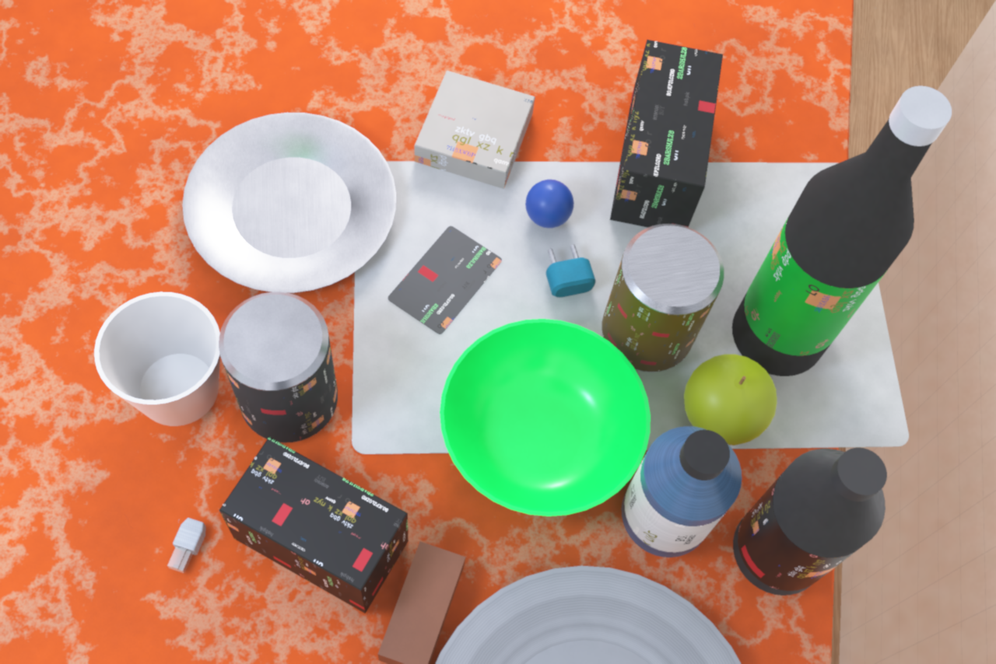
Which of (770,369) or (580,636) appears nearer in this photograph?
(580,636)

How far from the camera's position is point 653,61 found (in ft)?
3.122

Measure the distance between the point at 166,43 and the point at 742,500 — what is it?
24.70 inches

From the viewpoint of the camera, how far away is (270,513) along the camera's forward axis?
77.3 centimetres

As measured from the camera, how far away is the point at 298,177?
3.168 ft

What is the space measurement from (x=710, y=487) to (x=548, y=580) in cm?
14.4

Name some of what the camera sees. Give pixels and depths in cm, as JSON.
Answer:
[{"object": "box", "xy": [474, 129], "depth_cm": 97.2}, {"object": "bottle", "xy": [838, 242], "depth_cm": 74.7}]

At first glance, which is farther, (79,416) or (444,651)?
(79,416)

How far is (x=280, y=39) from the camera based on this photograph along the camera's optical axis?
103.2 centimetres

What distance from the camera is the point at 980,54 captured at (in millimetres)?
1462

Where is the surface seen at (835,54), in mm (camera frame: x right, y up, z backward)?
(309, 255, -1064)

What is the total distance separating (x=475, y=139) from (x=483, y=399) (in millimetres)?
228

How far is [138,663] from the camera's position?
2.609 ft

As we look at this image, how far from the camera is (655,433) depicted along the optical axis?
0.891 meters

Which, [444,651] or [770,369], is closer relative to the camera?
[444,651]

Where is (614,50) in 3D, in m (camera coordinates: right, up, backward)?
(0.105, 0.254, -1.049)

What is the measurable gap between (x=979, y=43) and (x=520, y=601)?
104.4cm

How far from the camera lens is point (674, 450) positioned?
76.3cm
